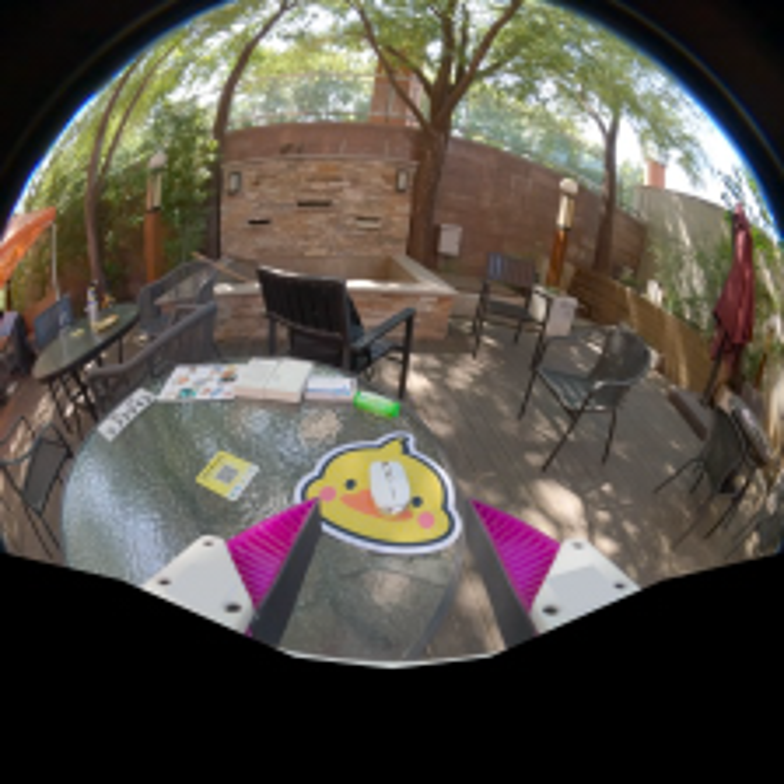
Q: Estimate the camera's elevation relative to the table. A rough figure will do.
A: 378 millimeters
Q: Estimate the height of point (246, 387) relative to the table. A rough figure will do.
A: 22 millimeters
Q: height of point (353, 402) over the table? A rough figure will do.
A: 0 millimeters
